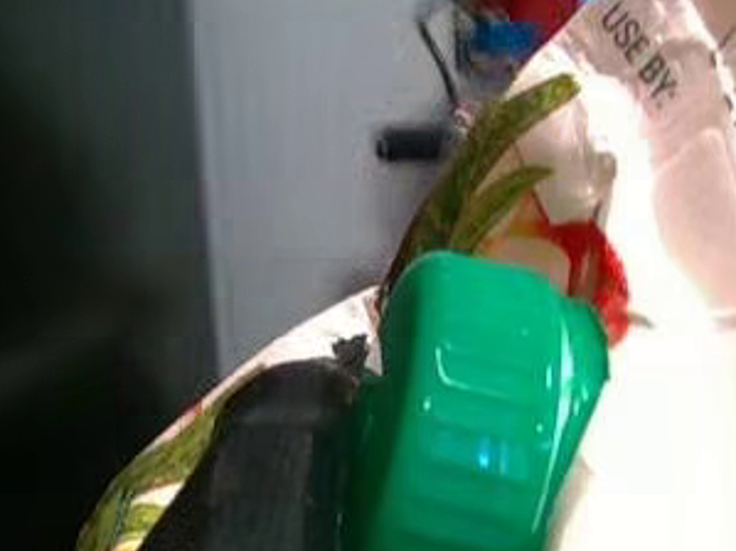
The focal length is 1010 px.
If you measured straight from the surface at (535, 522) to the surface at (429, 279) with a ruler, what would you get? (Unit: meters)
Approximately 0.021m.
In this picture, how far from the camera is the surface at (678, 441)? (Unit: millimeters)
Approximately 83mm.
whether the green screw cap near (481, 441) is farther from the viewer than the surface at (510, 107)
No.
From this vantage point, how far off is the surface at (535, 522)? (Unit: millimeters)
Approximately 70mm.
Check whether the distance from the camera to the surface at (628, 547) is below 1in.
No.
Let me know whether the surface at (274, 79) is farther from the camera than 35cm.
Yes.
